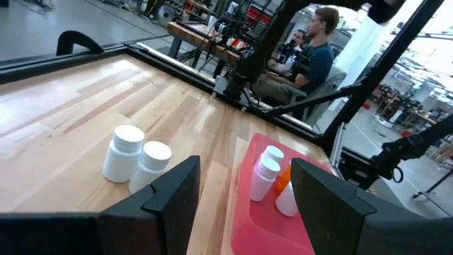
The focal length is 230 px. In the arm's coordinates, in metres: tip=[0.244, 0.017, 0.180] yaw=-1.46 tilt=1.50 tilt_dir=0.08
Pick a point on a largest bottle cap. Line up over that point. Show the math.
Largest bottle cap: pixel (128, 134)
Spot straight below the gripper: below the picture
Gap right in the picture ≈ -0.098 m
Gap up in the picture ≈ 0.167 m
Picture right, in the arm's axes = (cos(yaw), sin(yaw)) = (cos(-1.46), sin(-1.46)) = (0.111, -0.994)
Picture up, in the arm's axes = (-sin(yaw), cos(yaw)) = (0.994, 0.111)
Move = gap right × picture right + gap up × picture up = -0.098 × (0.111, -0.994) + 0.167 × (0.994, 0.111) = (0.155, 0.116) m
Goal = tip + move = (0.244, 0.017) + (0.155, 0.116) = (0.399, 0.133) m
Length of the move = √(0.155² + 0.116²) = 0.194 m
Lined up to begin with (within 0.02 m)? 0.194 ≥ 0.02, so no
